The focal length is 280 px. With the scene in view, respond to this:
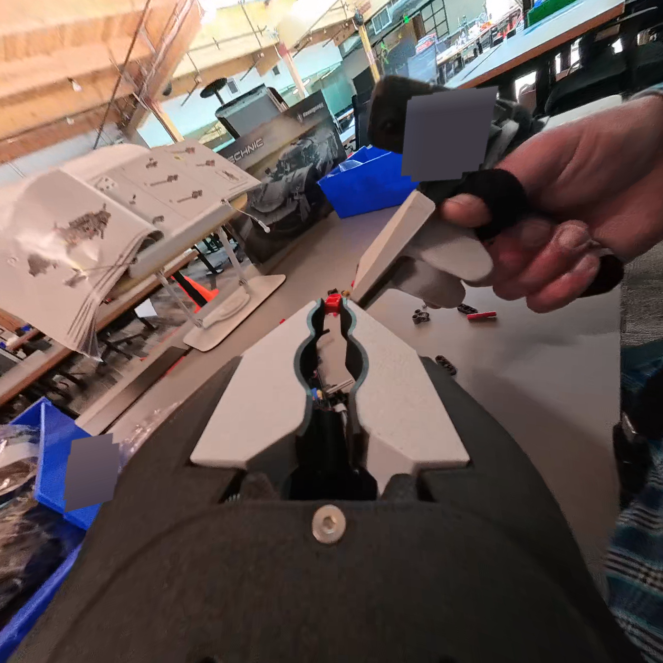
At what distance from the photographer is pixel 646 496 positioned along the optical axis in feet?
0.409

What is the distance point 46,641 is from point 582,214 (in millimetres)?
249

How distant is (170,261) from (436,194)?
456 millimetres

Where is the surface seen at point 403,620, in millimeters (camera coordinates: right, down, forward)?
(10, 41, 39)

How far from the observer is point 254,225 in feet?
2.363

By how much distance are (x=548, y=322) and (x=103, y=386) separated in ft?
13.092

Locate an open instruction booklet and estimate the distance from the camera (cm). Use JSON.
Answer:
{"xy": [107, 215], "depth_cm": 42.1}

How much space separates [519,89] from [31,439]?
3269 mm

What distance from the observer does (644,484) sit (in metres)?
0.129

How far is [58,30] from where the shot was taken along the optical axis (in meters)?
3.707

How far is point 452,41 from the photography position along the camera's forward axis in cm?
476.2

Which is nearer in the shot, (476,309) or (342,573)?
(342,573)

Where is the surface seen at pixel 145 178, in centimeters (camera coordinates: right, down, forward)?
(-34.3, -28.2, 51.2)

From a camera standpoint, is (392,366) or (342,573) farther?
(392,366)

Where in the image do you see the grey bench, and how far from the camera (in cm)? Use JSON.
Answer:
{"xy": [520, 358], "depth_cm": 21.4}

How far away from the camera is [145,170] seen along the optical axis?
521 mm

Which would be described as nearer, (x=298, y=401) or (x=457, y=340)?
(x=298, y=401)

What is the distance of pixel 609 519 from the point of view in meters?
0.133

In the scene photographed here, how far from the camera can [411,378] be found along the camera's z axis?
8.6cm
